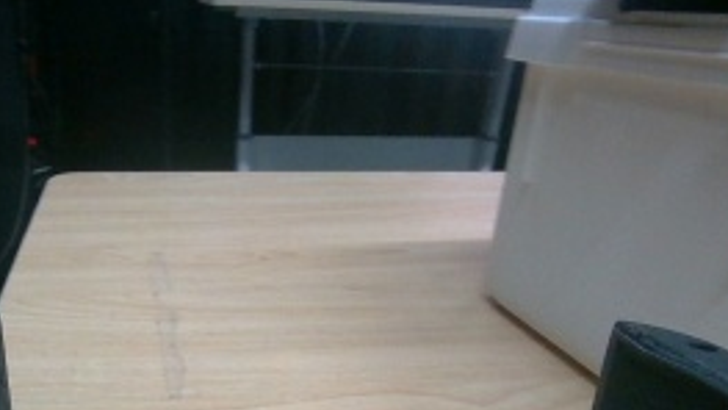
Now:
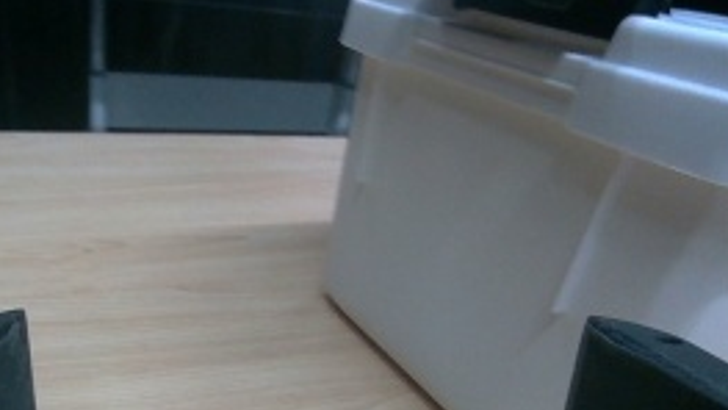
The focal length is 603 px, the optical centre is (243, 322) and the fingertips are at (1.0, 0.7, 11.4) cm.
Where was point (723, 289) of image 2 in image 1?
out of view
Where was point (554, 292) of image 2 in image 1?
out of view
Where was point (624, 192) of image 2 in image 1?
out of view
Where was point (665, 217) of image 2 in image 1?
out of view
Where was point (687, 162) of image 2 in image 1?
out of view
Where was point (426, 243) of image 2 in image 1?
[594, 228]
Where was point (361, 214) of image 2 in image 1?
[525, 212]
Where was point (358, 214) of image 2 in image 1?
[523, 212]
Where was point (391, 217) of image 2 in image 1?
[557, 209]
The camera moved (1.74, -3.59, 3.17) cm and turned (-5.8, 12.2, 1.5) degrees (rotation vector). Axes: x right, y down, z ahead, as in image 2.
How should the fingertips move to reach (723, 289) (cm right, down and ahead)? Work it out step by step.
Same point in image 1: out of view, so can't triangulate
Depth by eye ≈ 15.4 cm
Right of the camera = (x - centre x) * depth / focal length = (723 - 243) * 15.4 / 603 = 12.3 cm
Down from the camera = (y - centre y) * depth / focal length = (289 - 322) * 15.4 / 603 = -0.8 cm
Offset = (right, down, depth) - fingertips = (12.3, -0.8, 15.4) - (1.0, 0.7, 11.4) = (11.3, -1.5, 4.0) cm
Between the fingers? no
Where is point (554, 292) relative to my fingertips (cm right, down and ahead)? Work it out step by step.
Same point in image 1: out of view, so can't triangulate
Depth by eye ≈ 18.0 cm
Right of the camera = (x - centre x) * depth / focal length = (554 - 243) * 18.0 / 603 = 9.3 cm
Down from the camera = (y - centre y) * depth / focal length = (292 - 322) * 18.0 / 603 = -0.9 cm
Offset = (right, down, depth) - fingertips = (9.3, -0.9, 18.0) - (1.0, 0.7, 11.4) = (8.3, -1.6, 6.6) cm
Between the fingers? no
